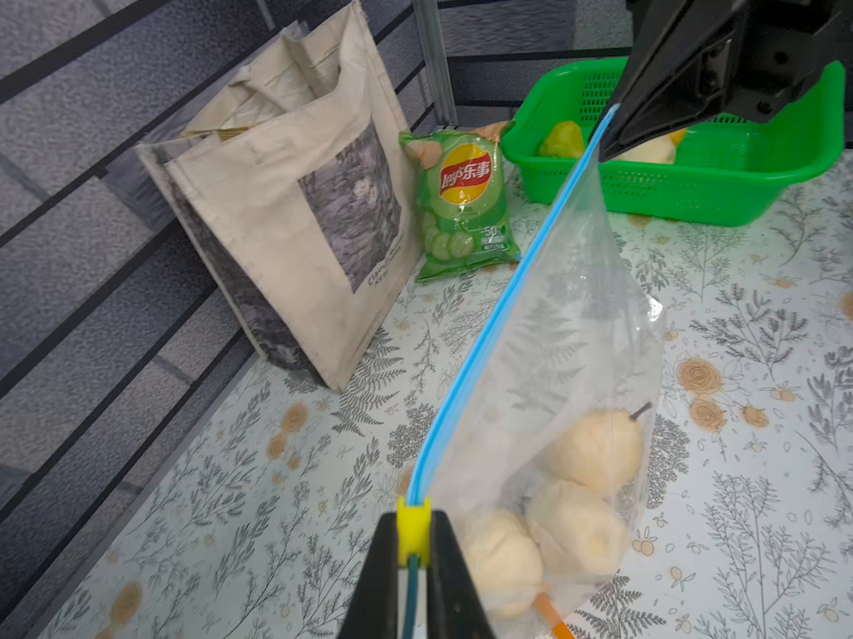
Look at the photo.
Prompt: check: width of the canvas tote at pixel 284,179 < 30 in?
Response: yes

Prompt: Depth to the small yellow plastic slider at pixel 414,517, please. Report lengths in inches. Leave out the unit.
Response: 3.6

Prompt: depth from camera for the green crisp packet at pixel 461,197
Report lengths in inches. Leave out the unit.
Response: 19.8

Prompt: Depth estimate for the blue zip strip at pixel 440,436, please. Report lengths in inches. Leave out the unit.
Response: 4.0

